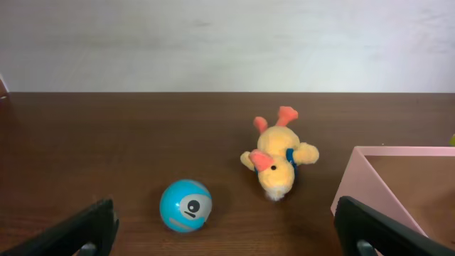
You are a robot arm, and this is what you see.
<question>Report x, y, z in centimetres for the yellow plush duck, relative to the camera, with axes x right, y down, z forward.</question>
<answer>(7.5, 3.5, 32.7)</answer>
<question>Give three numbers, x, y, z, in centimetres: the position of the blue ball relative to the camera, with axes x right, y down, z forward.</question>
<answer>(-4.4, 7.8, 24.0)</answer>
